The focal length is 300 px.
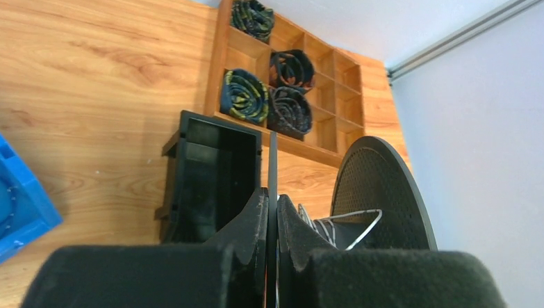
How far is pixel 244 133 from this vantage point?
429mm

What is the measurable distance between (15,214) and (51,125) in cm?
10.9

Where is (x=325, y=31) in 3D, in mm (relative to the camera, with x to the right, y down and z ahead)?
(125, -286, 705)

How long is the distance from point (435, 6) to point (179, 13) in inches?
21.96

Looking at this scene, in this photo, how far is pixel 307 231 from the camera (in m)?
0.09

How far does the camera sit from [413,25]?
733mm

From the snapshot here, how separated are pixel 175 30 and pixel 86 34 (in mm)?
135

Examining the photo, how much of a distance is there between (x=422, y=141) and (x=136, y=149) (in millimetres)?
775

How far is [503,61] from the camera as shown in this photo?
714mm

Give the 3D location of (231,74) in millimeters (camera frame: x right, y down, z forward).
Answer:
(-63, -122, 462)

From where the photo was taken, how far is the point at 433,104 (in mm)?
847

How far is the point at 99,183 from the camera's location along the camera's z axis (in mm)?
372

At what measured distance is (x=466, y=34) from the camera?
2.508ft

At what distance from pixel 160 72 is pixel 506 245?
83.6cm

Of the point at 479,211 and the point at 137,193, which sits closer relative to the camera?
the point at 137,193

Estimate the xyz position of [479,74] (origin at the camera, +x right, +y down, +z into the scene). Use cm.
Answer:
(52.7, -20.2, 75.6)

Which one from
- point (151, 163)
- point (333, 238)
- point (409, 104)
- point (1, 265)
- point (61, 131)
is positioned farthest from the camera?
point (409, 104)

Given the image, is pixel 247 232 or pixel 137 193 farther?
pixel 137 193

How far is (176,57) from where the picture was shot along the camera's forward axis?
19.19 inches

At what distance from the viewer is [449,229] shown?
0.80m

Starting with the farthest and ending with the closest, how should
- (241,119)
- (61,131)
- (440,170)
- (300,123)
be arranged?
(440,170) > (300,123) > (241,119) > (61,131)

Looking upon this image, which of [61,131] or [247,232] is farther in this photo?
[61,131]

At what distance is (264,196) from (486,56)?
854 millimetres
